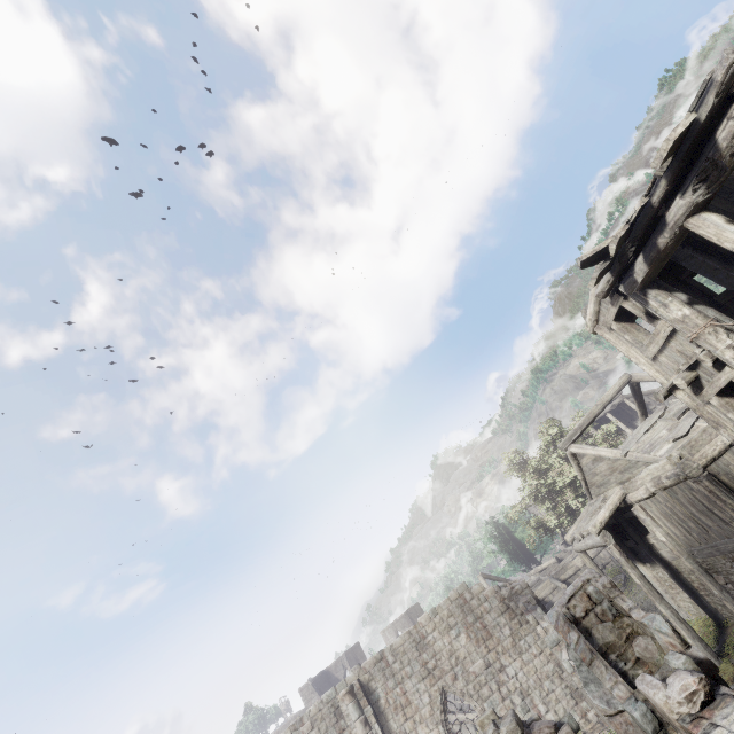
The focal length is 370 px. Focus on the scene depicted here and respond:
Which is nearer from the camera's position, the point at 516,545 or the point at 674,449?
the point at 674,449

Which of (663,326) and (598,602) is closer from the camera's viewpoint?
(598,602)

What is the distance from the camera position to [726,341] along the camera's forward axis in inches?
305

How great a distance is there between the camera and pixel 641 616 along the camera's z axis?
20.0 feet

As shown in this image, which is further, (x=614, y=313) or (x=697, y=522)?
(x=697, y=522)

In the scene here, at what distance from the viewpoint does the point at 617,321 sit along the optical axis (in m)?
10.2

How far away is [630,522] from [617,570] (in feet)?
53.2

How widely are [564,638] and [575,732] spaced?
6.01 metres

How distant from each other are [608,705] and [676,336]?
7.77 m

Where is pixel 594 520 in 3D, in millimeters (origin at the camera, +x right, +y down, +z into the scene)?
(9881, 6646, 15930)

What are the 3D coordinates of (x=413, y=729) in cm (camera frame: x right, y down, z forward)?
(217, 1697, 1716)

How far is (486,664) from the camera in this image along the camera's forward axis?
1764cm

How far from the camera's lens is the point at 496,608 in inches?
733

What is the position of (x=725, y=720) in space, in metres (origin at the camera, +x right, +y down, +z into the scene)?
(4.04, 3.99, 4.14)

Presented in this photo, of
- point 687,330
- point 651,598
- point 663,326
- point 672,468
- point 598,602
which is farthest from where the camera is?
point 651,598

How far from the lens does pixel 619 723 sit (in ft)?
18.0

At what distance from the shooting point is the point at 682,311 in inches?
324

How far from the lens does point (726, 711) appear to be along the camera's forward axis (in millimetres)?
4230

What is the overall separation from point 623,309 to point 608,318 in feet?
1.34

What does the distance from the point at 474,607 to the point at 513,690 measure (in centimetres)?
348

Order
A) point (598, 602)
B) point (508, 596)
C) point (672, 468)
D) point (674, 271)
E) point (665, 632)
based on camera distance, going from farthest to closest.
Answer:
point (508, 596) → point (672, 468) → point (674, 271) → point (598, 602) → point (665, 632)

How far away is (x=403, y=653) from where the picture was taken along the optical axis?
61.1 ft

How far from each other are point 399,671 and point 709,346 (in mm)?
19612
